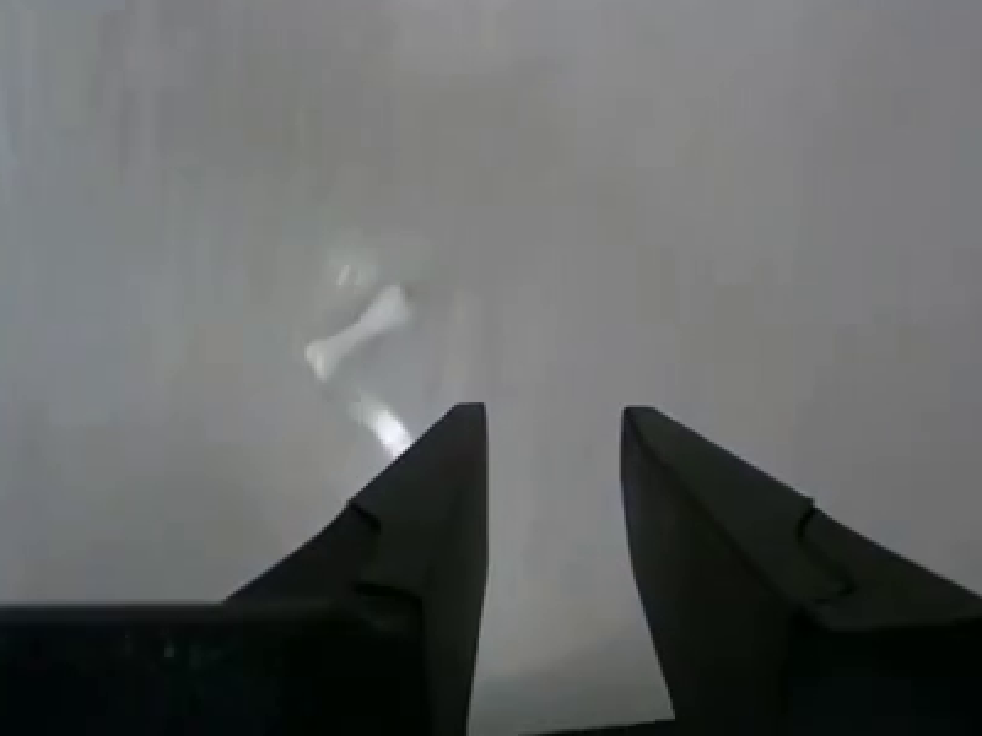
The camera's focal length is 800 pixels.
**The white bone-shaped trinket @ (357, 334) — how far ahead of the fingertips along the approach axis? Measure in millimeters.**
58 millimeters

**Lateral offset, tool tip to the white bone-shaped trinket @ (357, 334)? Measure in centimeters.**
3.7 centimeters to the left

